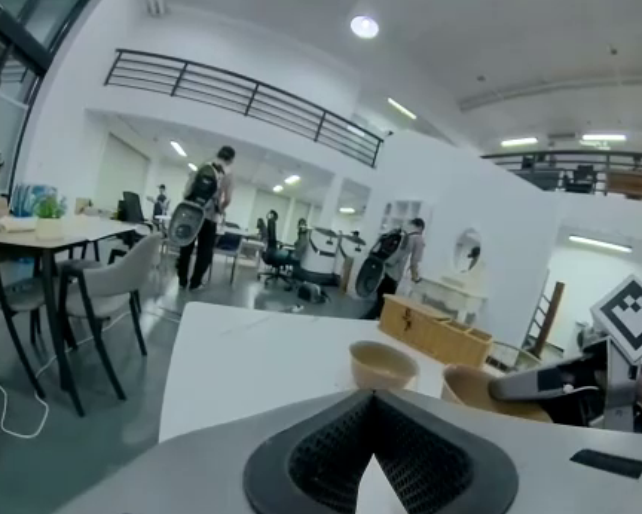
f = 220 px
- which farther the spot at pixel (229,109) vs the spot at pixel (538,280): the spot at pixel (229,109)
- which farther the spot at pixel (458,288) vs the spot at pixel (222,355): the spot at pixel (458,288)
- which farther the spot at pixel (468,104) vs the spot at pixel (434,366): the spot at pixel (468,104)
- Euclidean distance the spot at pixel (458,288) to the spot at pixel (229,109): 502 centimeters
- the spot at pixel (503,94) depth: 418 centimeters
